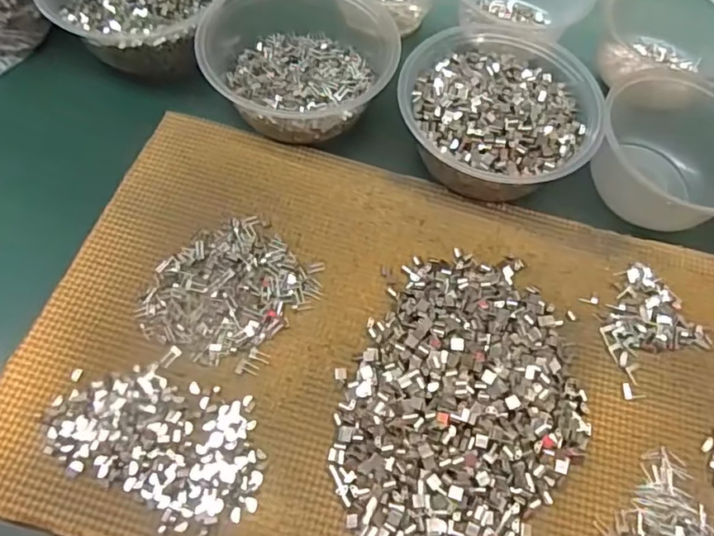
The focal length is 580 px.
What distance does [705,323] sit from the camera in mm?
362

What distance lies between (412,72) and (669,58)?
0.816 ft

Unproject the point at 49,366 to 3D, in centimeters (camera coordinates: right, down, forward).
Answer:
(-17.0, 5.4, 33.4)

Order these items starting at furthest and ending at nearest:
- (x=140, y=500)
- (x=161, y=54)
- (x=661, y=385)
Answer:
(x=161, y=54) > (x=661, y=385) > (x=140, y=500)

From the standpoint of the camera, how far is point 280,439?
323 mm

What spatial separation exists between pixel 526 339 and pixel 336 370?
113 mm

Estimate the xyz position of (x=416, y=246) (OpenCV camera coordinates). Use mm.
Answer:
(40, -15, 382)

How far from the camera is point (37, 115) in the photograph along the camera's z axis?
16.92 inches

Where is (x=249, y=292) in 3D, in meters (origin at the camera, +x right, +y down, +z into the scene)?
(-0.064, 0.014, 0.355)

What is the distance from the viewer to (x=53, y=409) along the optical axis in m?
0.32

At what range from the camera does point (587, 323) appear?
0.36 m

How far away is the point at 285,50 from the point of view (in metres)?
0.43

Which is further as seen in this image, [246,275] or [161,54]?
[161,54]

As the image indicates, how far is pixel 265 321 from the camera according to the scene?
0.35 meters

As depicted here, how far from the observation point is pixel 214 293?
35.3 centimetres

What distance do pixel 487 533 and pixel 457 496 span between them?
0.076 feet

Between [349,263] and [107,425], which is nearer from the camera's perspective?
[107,425]

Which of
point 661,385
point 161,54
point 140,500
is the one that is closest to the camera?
point 140,500

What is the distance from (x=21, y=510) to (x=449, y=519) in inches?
8.40

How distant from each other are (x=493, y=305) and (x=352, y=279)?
3.50 inches

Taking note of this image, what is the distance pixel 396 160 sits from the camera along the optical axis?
1.441 ft

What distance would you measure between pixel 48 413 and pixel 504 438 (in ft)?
0.79
